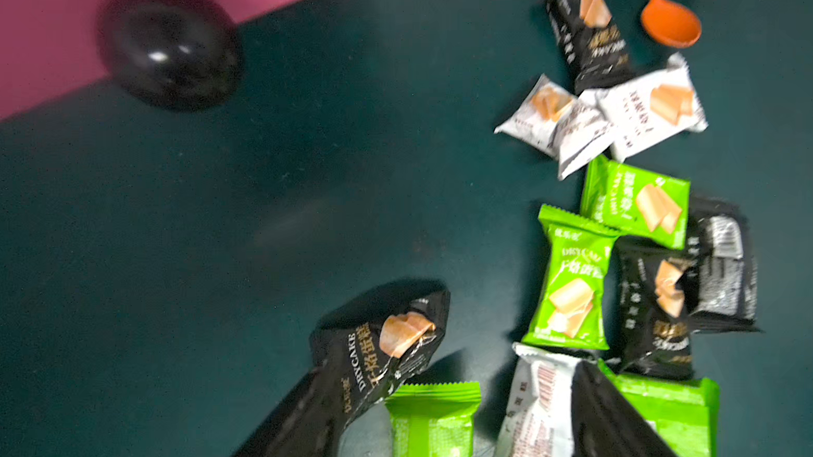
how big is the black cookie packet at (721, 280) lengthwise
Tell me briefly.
8.4cm.
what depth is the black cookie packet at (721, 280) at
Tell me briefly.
Looks like 21.9cm.
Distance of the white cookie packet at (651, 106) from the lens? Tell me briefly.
Approximately 24.2cm.
